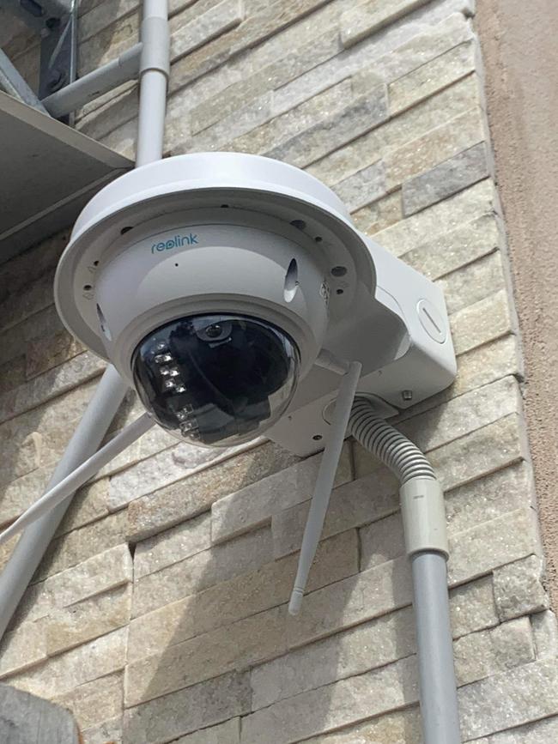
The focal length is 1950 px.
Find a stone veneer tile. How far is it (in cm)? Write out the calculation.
Location: (382, 654)
Edges: (253, 672), (531, 636)
Span in pixels = √((531 - 253)² + (672 - 636)²) = 280 px
Actual span ≈ 14.2 cm
Distance from the camera = focal length × actual span / span in pixels = 1950 × 14.2 / 280 = 98.9 cm
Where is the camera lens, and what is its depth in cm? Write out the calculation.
Location: (216, 378)
Edges: (134, 378), (297, 376)
Span in pixels = √((297 - 134)² + (378 - 376)²) = 163 px
Actual span ≈ 7.5 cm
Distance from the camera = focal length × actual span / span in pixels = 1950 × 7.5 / 163 = 89.7 cm
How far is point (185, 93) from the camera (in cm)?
134.4
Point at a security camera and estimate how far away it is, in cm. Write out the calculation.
Location: (244, 300)
Edges: (69, 245), (453, 365)
Span in pixels = √((453 - 69)² + (365 - 245)²) = 402 px
Actual span ≈ 18.7 cm
Distance from the camera = focal length × actual span / span in pixels = 1950 × 18.7 / 402 = 90.7 cm
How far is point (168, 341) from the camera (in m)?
0.893
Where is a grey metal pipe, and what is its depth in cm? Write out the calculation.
Location: (94, 83)
Edges: (48, 111), (141, 54)
Span in pixels = √((141 - 48)² + (111 - 54)²) = 109 px
Actual span ≈ 7.7 cm
Distance from the camera = focal length × actual span / span in pixels = 1950 × 7.7 / 109 = 137.8 cm
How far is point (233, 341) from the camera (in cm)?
88.9
